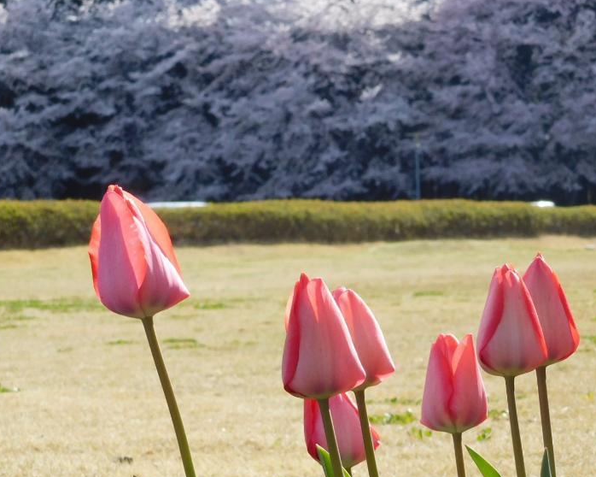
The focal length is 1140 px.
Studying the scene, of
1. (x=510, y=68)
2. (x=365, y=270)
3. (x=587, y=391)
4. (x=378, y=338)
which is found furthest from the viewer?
(x=510, y=68)

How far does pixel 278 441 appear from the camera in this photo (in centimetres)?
526

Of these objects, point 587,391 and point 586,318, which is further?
point 586,318

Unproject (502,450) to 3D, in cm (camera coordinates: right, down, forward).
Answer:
(88, 91, 494)

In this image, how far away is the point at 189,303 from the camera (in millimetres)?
13237

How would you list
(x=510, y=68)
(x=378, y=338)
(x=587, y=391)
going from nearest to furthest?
(x=378, y=338), (x=587, y=391), (x=510, y=68)

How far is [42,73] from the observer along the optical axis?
30.9 metres

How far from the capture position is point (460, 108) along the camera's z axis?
1098 inches

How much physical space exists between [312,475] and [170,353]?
4477mm

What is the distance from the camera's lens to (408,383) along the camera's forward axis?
7.15m

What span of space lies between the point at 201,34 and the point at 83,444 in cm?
2570

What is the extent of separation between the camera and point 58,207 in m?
21.8

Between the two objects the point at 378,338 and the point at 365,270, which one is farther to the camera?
the point at 365,270

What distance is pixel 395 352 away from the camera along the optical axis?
8511mm

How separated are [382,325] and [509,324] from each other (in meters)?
8.45

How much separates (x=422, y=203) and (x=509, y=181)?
14.0 feet

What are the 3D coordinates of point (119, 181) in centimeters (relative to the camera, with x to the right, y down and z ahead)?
(-515, -163, 3258)

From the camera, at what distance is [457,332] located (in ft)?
30.8

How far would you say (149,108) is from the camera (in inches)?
1185

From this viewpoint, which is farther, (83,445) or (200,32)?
(200,32)

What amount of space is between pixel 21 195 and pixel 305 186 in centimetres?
795

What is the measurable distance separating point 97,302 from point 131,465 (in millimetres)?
8308

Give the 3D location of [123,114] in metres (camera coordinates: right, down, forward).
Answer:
(-4.71, -3.33, 30.52)
